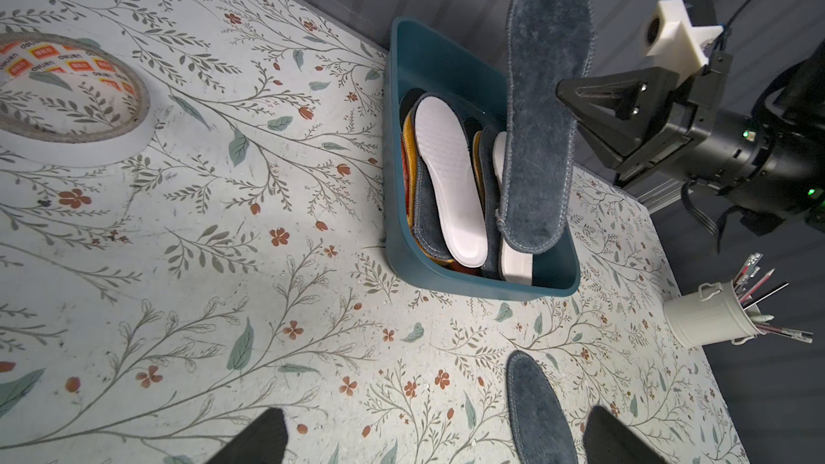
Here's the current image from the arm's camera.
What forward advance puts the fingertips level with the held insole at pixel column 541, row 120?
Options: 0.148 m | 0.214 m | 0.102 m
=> 0.214 m
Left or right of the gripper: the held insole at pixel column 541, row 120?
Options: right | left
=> right
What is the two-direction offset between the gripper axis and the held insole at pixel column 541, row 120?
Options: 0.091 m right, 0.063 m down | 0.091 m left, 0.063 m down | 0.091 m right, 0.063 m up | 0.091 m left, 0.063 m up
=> 0.091 m right, 0.063 m up
